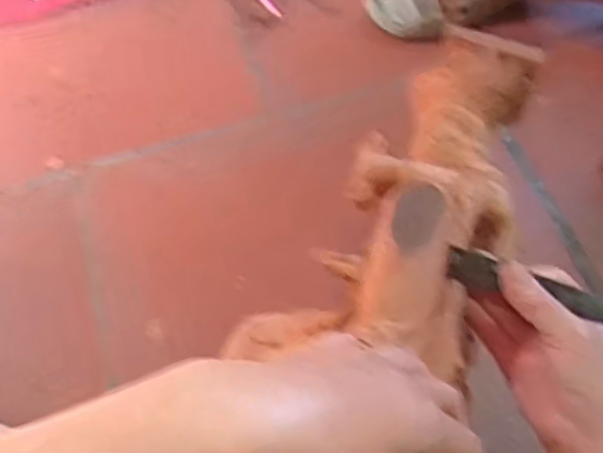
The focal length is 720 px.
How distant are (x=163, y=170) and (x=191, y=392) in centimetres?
65.2

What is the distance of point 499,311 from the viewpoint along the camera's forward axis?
1.576 feet

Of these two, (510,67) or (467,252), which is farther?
(510,67)

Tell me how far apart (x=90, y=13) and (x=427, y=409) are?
2.968ft

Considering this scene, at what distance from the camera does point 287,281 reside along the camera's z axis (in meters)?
0.76

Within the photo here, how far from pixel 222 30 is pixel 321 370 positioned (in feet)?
2.63

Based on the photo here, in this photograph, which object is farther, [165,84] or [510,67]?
[165,84]

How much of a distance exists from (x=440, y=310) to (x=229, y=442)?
247mm

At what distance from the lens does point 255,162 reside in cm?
82.3

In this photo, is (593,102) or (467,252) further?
(593,102)

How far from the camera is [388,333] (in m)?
0.41

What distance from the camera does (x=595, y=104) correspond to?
0.83m

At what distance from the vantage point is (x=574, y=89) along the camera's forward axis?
0.84 meters

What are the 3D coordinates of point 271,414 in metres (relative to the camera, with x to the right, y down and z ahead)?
(-0.010, 0.062, 0.239)

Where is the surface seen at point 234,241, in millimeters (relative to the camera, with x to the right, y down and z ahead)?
(-75, 16, 805)

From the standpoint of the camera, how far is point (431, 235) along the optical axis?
430 mm

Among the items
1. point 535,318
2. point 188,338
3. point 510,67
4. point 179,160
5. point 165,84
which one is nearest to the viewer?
point 535,318

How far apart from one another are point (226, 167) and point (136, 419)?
2.047 ft

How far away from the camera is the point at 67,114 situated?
94.8 centimetres

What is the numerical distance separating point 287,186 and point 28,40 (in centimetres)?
48.0

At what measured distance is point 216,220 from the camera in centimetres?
82.0

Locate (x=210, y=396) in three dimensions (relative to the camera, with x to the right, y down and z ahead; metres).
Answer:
(-0.029, 0.055, 0.236)

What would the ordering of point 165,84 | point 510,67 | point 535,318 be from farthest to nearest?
point 165,84
point 510,67
point 535,318
